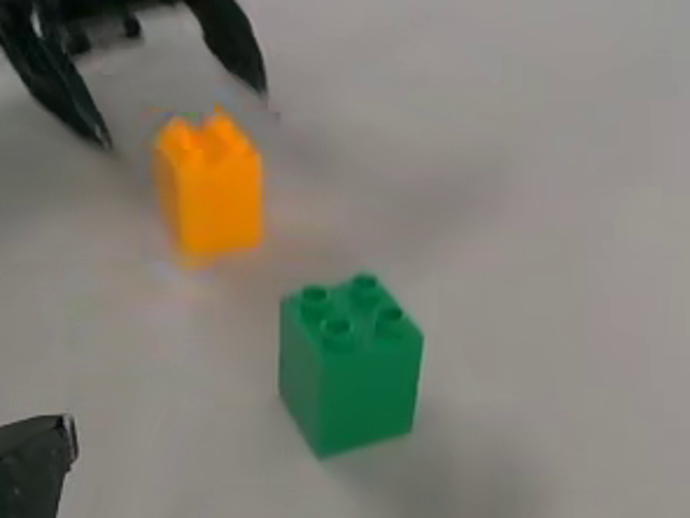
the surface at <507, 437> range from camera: 27.8 cm
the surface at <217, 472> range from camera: 26.1 cm
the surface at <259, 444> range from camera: 27.1 cm
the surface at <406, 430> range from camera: 27.6 cm
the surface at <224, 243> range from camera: 35.4 cm
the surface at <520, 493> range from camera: 25.8 cm
